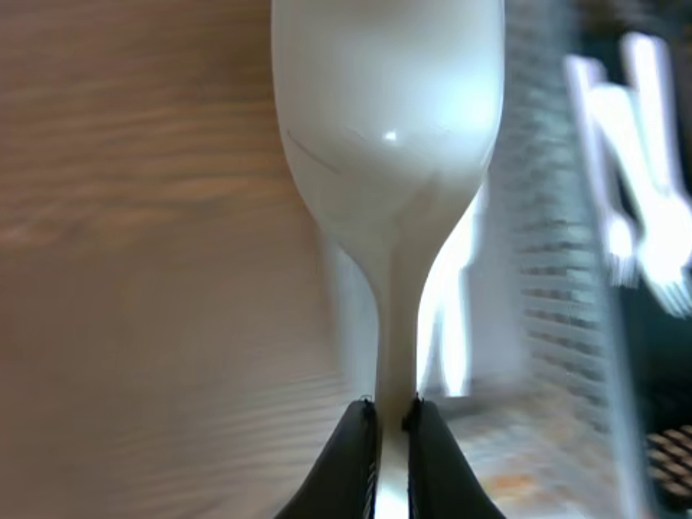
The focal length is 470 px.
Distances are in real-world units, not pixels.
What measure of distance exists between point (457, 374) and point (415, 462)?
9.90 inches

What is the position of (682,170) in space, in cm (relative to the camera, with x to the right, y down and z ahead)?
(22.8, -6.0, 29.7)

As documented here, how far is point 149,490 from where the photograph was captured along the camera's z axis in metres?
0.301

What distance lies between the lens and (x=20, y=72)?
0.304 m

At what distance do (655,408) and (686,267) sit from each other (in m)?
0.099

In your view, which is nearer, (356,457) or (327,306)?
(356,457)

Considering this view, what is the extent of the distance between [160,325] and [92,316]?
0.135ft

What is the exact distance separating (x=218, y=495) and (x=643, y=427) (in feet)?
0.923

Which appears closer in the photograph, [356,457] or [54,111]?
[356,457]

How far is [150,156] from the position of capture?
0.305 m

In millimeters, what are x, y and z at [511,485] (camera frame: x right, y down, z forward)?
(111, 152, 304)

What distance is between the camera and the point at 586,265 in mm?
220

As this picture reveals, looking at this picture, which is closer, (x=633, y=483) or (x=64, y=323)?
(x=633, y=483)

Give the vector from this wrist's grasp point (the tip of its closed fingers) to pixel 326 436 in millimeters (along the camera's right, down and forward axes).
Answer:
(-19, 80, 209)

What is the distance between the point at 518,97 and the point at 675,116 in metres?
0.110

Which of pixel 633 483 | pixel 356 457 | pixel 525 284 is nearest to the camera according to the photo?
pixel 356 457

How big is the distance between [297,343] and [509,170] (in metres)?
0.180

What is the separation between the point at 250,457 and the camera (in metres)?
0.303

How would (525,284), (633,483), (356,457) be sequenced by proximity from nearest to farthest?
(356,457), (633,483), (525,284)

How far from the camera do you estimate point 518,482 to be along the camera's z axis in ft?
0.997

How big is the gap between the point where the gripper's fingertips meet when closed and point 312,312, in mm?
212

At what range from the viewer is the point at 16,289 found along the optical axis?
11.90 inches

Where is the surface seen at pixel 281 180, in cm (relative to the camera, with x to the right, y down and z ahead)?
(-4.0, -5.0, 30.6)

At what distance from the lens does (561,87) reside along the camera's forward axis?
304 millimetres

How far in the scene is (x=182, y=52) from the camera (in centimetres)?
30.6

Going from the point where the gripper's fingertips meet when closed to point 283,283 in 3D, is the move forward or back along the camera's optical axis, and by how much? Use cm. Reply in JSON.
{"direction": "forward", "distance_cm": 21.0}

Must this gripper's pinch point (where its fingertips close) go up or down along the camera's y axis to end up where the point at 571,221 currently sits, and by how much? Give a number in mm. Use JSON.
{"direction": "up", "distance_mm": 59}
